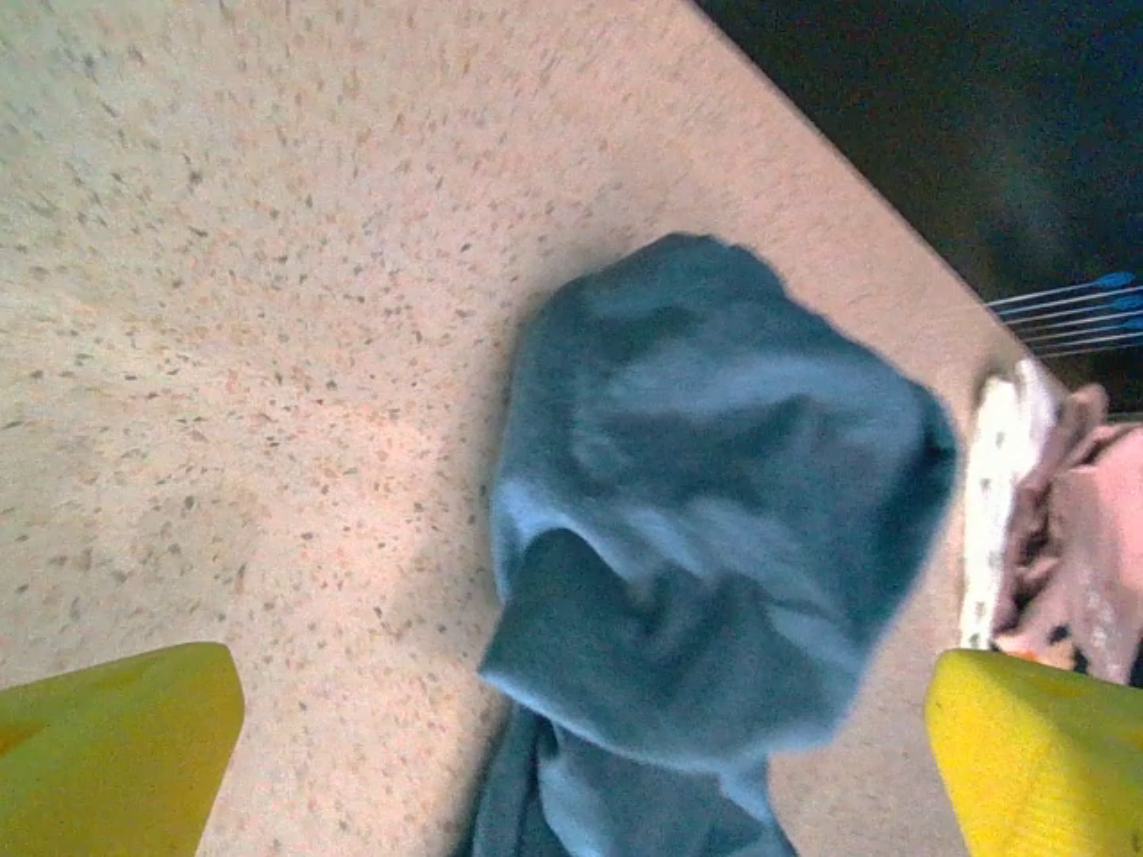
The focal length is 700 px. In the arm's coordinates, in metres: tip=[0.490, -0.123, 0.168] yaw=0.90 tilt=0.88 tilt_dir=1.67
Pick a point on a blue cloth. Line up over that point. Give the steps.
Blue cloth: pixel (724, 482)
Where the gripper would land: (254, 576)
Offset right in the image ≈ 0.116 m
Offset up in the image ≈ 0.029 m
Image right, in the arm's axes = (cos(yaw), sin(yaw)) = (cos(0.90), sin(0.90)) = (0.622, 0.783)
Image up, in the arm's axes = (-sin(yaw), cos(yaw)) = (-0.783, 0.622)
Move = offset right × image right + offset up × image up = 0.116 × (0.622, 0.783) + 0.029 × (-0.783, 0.622) = (0.049, 0.109) m
New position = tip + move = (0.490, -0.123) + (0.049, 0.109) = (0.539, -0.014) m
Length of the move = √(0.049² + 0.109²) = 0.120 m
Lined up to begin with (within 0.02 m)? 0.120 ≥ 0.02, so no
